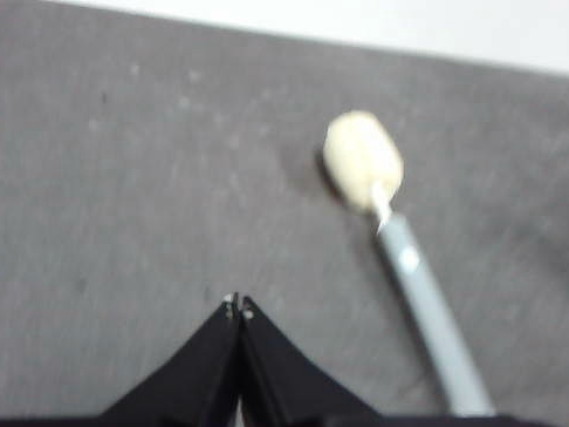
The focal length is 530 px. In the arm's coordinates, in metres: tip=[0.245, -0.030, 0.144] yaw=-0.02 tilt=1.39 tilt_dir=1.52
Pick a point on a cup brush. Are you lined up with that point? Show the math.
Cup brush: at (363, 160)
Going straight down, the gripper lands: below the picture
Gap right in the picture ≈ 0.110 m
Gap up in the picture ≈ 0.266 m
Picture right, in the arm's axes = (cos(yaw), sin(yaw)) = (cos(-0.02), sin(-0.02)) = (1.000, -0.020)
Picture up, in the arm's axes = (-sin(yaw), cos(yaw)) = (0.020, 1.000)
Move = gap right × picture right + gap up × picture up = 0.110 × (1.000, -0.020) + 0.266 × (0.020, 1.000) = (0.115, 0.264) m
Goal = tip + move = (0.245, -0.030) + (0.115, 0.264) = (0.360, 0.234) m
Length of the move = √(0.115² + 0.264²) = 0.288 m
Lined up (within 0.02 m)? 0.288 ≥ 0.02, so no
